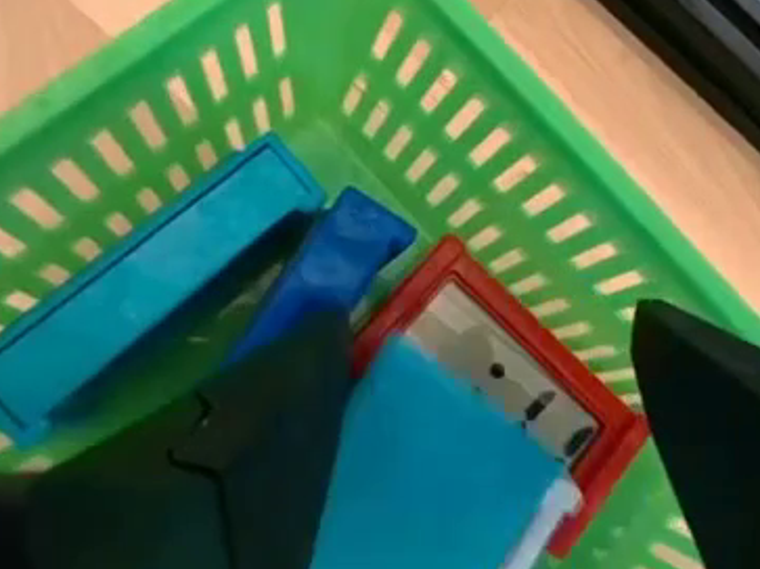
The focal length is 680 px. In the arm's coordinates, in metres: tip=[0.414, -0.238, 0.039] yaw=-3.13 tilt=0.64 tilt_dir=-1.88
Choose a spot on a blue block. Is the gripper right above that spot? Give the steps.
Blue block: pixel (72, 335)
Going straight down, the gripper lands at: (453, 341)
Error right in the picture ≈ -0.066 m
Error up in the picture ≈ -0.001 m
Picture right, in the arm's axes = (cos(yaw), sin(yaw)) = (cos(-3.13), sin(-3.13)) = (-1.000, -0.012)
Picture up, in the arm's axes = (-sin(yaw), cos(yaw)) = (0.012, -1.000)
Move = error right × picture right + error up × picture up = -0.066 × (-1.000, -0.012) + (-0.001) × (0.012, -1.000) = (0.066, 0.002) m
New position = tip + move = (0.414, -0.238) + (0.066, 0.002) = (0.480, -0.236) m
Length of the move = √(0.066² + 0.002²) = 0.066 m
Lined up (within 0.02 m)? 0.066 ≥ 0.02, so no
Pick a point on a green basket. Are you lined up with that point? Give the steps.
Green basket: pixel (323, 44)
Going straight down, the gripper lands at: (453, 341)
Error right in the picture ≈ -0.029 m
Error up in the picture ≈ 0.053 m
Picture right, in the arm's axes = (cos(yaw), sin(yaw)) = (cos(-3.13), sin(-3.13)) = (-1.000, -0.012)
Picture up, in the arm's axes = (-sin(yaw), cos(yaw)) = (0.012, -1.000)
Move = error right × picture right + error up × picture up = -0.029 × (-1.000, -0.012) + 0.053 × (0.012, -1.000) = (0.030, -0.053) m
New position = tip + move = (0.414, -0.238) + (0.030, -0.053) = (0.444, -0.291) m
Length of the move = √(0.030² + (-0.053)²) = 0.061 m
Lined up (within 0.02 m)? 0.061 ≥ 0.02, so no
